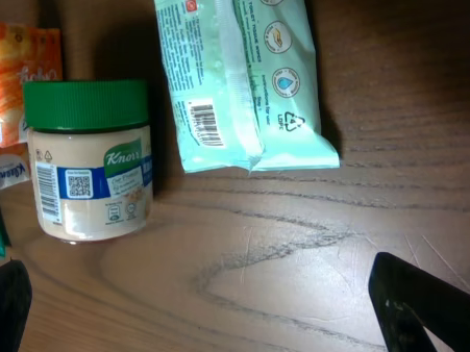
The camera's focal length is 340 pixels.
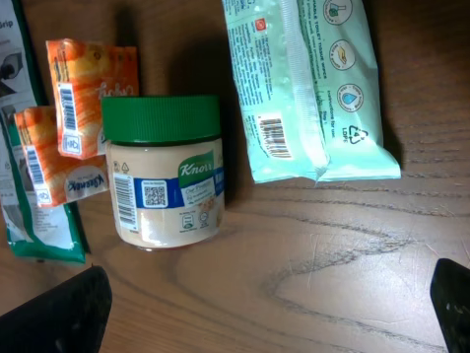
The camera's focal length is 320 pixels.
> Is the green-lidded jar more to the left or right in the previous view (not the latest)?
left
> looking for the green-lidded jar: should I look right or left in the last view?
left
